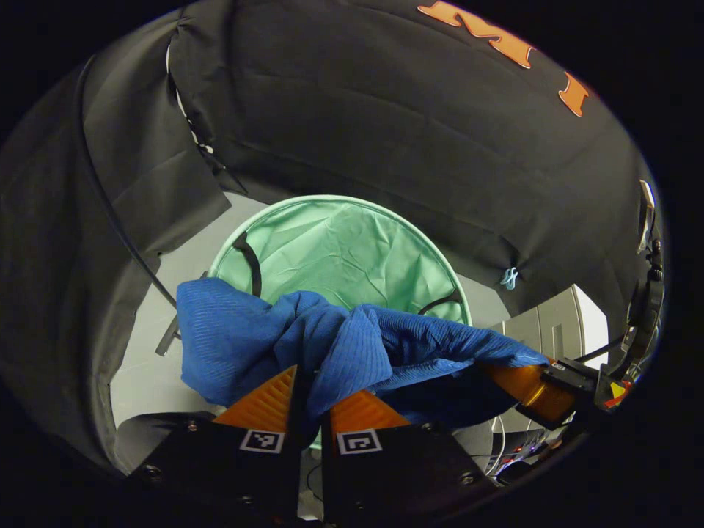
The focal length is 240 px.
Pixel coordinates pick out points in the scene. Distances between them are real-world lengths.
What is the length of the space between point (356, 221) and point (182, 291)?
11.22 inches

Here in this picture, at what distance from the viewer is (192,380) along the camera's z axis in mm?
134

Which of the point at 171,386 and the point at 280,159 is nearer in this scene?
the point at 171,386

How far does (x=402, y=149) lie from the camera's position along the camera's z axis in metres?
0.624

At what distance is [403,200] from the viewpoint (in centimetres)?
79.3

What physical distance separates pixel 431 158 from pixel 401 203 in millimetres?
227

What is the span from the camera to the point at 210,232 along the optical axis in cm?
69.5

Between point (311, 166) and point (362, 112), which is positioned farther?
point (311, 166)

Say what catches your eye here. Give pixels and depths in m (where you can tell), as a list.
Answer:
- blue knit garment (318,345)
- round mint-green laundry hamper (348,249): 0.418 m
- black strut (169,342): 0.492 m

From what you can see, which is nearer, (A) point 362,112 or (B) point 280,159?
(A) point 362,112

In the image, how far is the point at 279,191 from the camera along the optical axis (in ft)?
2.729

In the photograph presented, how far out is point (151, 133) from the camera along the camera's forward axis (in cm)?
37.4

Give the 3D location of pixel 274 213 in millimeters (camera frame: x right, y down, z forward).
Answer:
(-100, -75, 288)

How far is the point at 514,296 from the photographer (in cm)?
104.9

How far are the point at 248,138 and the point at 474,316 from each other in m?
1.239

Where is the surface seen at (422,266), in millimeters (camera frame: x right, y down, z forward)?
(123, 5, 393)

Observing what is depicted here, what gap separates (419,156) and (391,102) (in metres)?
0.210

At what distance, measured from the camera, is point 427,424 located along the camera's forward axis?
7.3 cm
